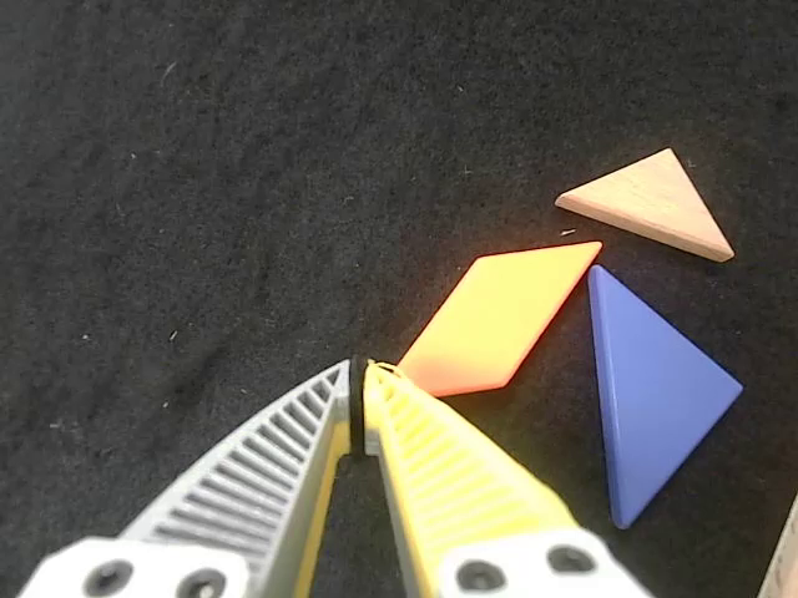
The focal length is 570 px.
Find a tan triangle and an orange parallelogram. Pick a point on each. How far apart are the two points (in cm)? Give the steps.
Tan triangle: pixel (648, 202), depth ~ 15.5 cm
Orange parallelogram: pixel (499, 318), depth ~ 14.7 cm
Difference in the image plane ~ 5.3 cm
Depth difference = 15.5 - 14.7 = 0.8 cm
Distance = sqrt(difference in the image plane**2 + depth difference**2) = sqrt(5.3**2 + 0.8**2) = 5.4 cm
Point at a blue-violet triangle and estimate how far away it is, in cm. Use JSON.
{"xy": [648, 380], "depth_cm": 14.3}
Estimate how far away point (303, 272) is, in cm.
16.3
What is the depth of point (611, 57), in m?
0.17
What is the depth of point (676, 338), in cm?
14.5
